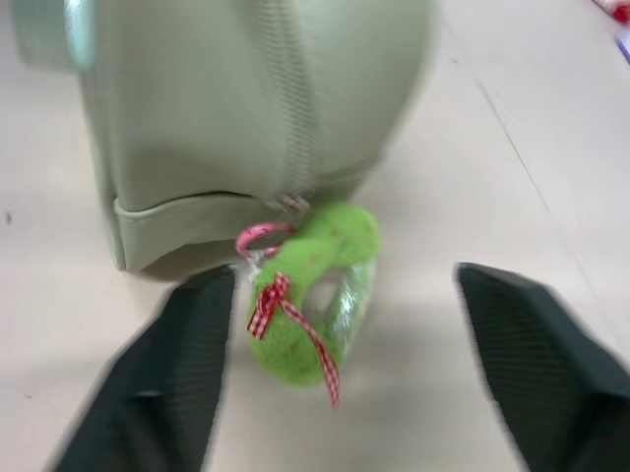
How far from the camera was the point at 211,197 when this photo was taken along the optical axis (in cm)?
12.2

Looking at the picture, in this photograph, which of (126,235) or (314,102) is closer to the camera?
(314,102)

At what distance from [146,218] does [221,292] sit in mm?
48

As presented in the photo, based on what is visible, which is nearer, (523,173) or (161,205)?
(161,205)

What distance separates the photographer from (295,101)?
3.96 inches

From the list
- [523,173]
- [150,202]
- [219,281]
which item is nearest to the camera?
[219,281]

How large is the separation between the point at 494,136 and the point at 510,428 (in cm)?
23.9

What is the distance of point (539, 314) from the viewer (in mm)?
71

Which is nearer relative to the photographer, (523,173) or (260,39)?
(260,39)

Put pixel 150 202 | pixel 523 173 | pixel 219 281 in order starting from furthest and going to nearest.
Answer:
1. pixel 523 173
2. pixel 150 202
3. pixel 219 281

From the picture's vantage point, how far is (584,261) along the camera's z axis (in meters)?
0.24

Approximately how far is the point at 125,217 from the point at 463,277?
0.10m

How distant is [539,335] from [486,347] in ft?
0.07

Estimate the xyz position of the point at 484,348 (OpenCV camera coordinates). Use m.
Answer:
(0.040, 0.026, 0.090)

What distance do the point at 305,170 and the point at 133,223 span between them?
57 mm

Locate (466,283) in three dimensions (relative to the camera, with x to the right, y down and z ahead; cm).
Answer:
(4.0, 1.2, 9.9)

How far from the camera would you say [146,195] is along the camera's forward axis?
4.43 inches

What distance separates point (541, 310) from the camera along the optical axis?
7.2 cm

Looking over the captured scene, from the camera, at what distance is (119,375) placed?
0.07 meters

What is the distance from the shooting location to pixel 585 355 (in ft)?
0.21

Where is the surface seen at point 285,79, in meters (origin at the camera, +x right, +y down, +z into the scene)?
(-0.006, -0.039, 0.096)

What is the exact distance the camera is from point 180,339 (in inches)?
2.61

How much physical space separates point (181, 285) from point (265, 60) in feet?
0.18
